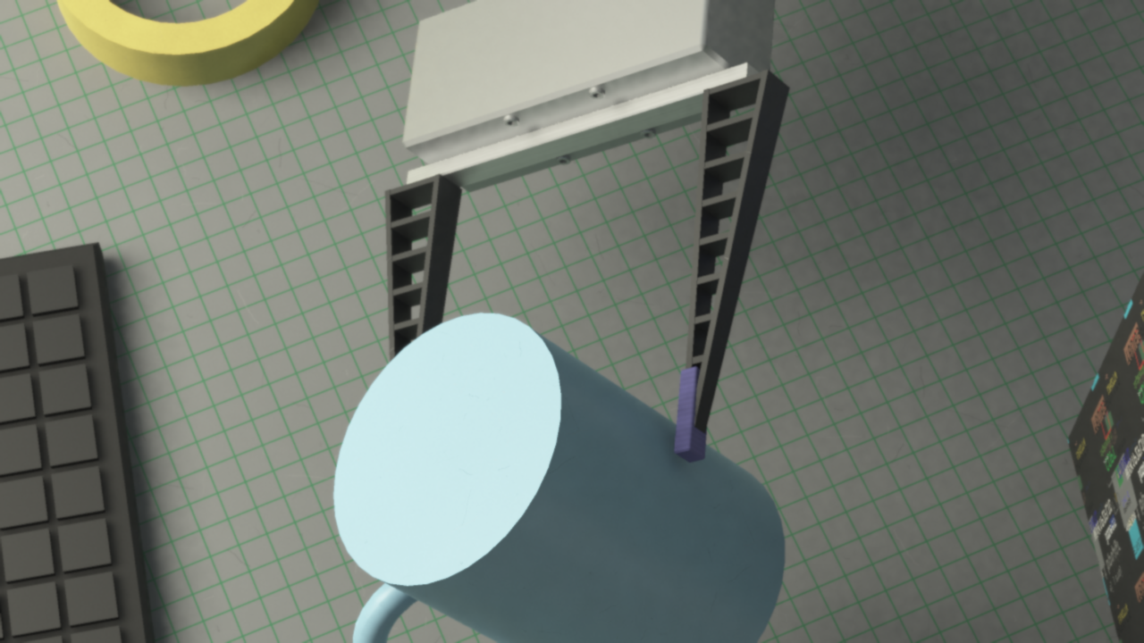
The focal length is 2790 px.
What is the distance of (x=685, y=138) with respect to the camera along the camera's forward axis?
1008 millimetres

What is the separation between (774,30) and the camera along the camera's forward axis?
102.6 cm

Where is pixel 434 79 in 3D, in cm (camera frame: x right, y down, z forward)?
(-4.5, -7.8, 90.5)

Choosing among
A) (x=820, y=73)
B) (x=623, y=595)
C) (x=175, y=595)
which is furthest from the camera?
(x=820, y=73)

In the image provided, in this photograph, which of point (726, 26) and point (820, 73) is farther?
point (820, 73)

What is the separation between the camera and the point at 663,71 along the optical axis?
0.847m

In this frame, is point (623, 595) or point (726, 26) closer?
point (623, 595)

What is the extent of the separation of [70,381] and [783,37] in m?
0.288

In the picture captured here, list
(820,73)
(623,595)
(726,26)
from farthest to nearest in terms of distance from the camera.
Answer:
(820,73) > (726,26) > (623,595)

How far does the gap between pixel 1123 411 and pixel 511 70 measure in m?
0.221

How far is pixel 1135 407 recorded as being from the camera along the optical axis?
866 millimetres

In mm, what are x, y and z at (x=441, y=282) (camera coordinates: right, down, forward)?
(-42, -12, 891)

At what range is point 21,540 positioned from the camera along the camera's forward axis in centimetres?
92.9

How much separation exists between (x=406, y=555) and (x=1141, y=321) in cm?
24.0

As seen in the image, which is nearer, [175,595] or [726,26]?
[726,26]

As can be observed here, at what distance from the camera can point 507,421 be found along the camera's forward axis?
764 millimetres

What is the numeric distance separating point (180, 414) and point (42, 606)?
8.6cm

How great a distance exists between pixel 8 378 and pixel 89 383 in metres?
0.028

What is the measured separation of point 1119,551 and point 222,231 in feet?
1.089

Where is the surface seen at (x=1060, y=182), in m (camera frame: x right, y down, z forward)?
(0.175, -0.050, 1.001)

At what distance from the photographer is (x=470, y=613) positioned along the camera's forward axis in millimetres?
774

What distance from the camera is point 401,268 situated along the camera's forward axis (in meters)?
0.904

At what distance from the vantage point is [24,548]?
0.928 metres
